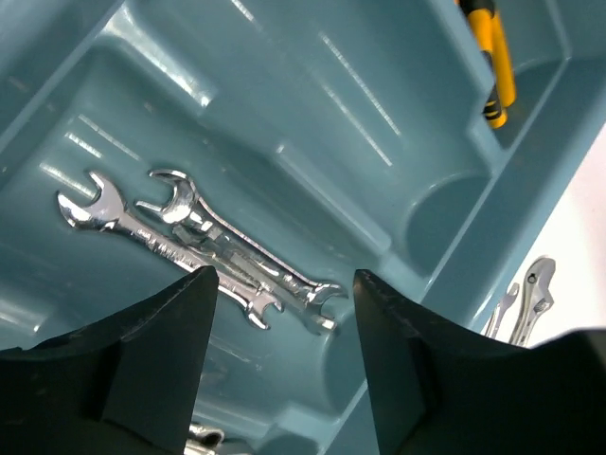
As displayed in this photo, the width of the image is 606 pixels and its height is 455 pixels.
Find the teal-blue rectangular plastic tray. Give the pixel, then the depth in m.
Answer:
(312, 105), 0.240 m

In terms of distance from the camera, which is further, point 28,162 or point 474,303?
point 474,303

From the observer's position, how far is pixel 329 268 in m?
0.27

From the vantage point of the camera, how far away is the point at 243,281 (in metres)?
0.24

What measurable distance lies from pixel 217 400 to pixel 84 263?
0.10 metres

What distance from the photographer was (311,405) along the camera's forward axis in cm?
25.5

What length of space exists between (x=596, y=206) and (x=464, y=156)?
0.35m

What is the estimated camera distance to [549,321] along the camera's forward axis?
49.8 centimetres

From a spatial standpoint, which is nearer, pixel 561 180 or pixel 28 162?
pixel 28 162

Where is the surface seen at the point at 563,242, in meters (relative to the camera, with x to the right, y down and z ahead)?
(0.340, 0.011, 0.469)

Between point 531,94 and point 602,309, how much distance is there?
471 mm

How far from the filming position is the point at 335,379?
28.0 centimetres

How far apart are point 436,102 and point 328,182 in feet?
0.39

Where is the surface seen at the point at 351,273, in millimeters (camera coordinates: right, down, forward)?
(39, 29, 273)

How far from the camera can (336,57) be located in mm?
233

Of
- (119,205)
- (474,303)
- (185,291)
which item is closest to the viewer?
(185,291)

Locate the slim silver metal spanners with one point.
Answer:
[219, 248]

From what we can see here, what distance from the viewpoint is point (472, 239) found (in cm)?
26.9

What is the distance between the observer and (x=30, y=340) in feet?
0.50
